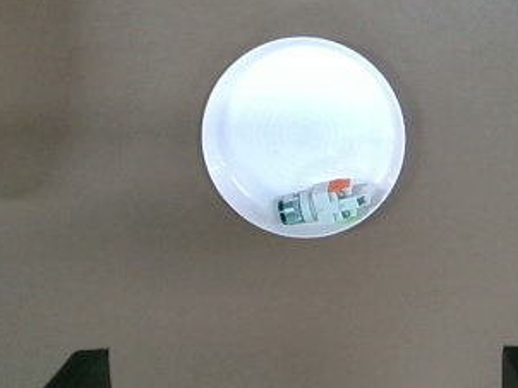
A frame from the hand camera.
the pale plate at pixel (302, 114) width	18.3 cm
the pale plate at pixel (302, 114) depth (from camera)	60.9 cm
